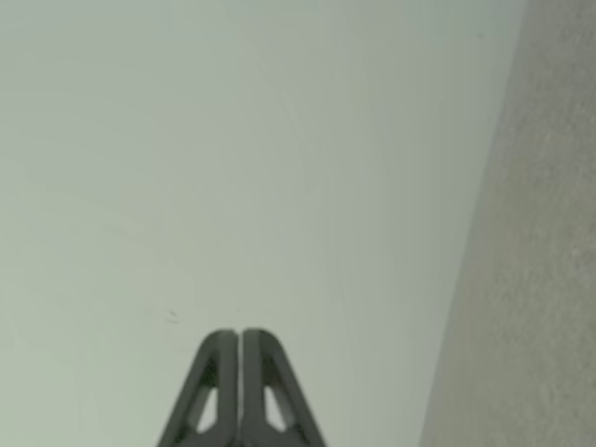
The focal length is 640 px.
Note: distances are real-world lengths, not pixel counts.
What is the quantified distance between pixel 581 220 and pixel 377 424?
0.582 metres

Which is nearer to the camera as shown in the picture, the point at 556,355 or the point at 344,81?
the point at 556,355

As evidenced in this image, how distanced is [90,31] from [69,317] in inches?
12.31

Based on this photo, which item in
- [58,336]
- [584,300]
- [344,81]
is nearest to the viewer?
[584,300]

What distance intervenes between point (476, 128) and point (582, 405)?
395 millimetres

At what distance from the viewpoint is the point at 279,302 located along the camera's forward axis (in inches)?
27.84

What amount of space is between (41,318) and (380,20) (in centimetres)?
47.2

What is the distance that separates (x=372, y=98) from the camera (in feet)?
1.991

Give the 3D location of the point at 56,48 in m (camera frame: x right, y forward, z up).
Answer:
(-0.215, 0.572, 0.155)

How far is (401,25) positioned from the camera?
58.0 cm

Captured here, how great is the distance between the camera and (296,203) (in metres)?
0.653

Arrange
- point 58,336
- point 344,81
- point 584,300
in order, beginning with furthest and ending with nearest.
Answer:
point 58,336 > point 344,81 > point 584,300

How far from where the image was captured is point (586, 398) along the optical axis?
0.864 feet

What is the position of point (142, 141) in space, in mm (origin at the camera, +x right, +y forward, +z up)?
(-149, 614, 79)

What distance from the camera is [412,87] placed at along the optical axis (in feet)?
1.984

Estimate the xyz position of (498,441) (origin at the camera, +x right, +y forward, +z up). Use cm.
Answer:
(11.0, 34.9, -12.0)

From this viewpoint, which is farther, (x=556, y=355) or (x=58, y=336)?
(x=58, y=336)

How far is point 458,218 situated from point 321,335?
19.8 cm

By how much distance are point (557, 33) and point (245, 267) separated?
16.77 inches

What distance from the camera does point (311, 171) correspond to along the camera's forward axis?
0.638 meters

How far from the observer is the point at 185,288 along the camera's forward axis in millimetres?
694

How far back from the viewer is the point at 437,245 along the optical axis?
682mm
